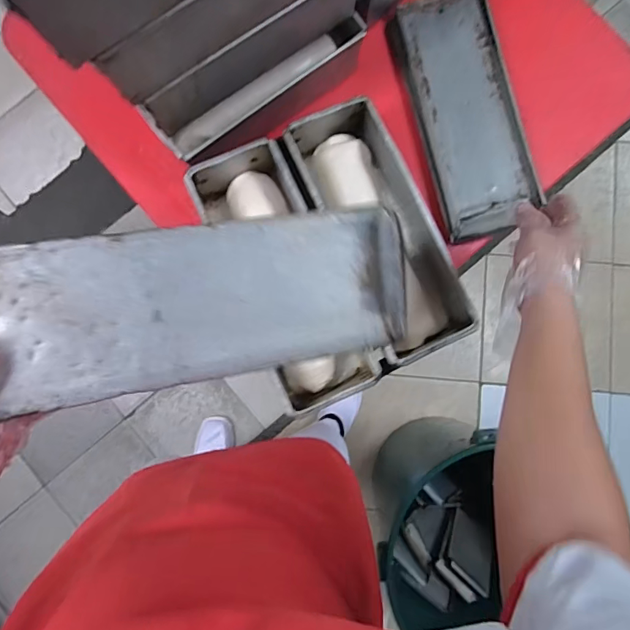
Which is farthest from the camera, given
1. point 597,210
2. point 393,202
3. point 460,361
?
point 597,210

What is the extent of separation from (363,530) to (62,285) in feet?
1.527

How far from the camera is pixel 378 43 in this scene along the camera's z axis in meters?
0.714

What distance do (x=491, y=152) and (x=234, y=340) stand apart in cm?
50.8

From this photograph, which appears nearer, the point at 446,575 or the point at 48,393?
the point at 48,393

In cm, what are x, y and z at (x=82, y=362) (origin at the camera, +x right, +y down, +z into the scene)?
(-18.8, 3.8, 36.5)

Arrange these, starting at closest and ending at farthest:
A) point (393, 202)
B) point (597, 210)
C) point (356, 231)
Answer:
point (356, 231)
point (393, 202)
point (597, 210)

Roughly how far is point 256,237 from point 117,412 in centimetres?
115.6

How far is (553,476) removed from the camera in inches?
14.35

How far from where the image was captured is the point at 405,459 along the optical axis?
116.9 cm

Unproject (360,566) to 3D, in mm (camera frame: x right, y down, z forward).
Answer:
(51, 280, 496)

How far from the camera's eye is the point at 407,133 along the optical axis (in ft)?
2.268

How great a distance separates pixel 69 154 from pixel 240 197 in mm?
1073

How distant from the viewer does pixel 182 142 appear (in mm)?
649

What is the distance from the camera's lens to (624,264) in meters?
1.454

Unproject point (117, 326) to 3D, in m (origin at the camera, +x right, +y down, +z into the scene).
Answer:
(-0.161, 0.009, 0.368)

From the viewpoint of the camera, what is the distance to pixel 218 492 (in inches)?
19.65

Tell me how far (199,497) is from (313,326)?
9.19 inches

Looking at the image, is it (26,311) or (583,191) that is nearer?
(26,311)

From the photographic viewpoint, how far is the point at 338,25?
2.021ft

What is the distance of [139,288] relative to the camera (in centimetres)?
36.9

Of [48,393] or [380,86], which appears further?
[380,86]

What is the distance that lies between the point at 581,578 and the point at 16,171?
167.9cm
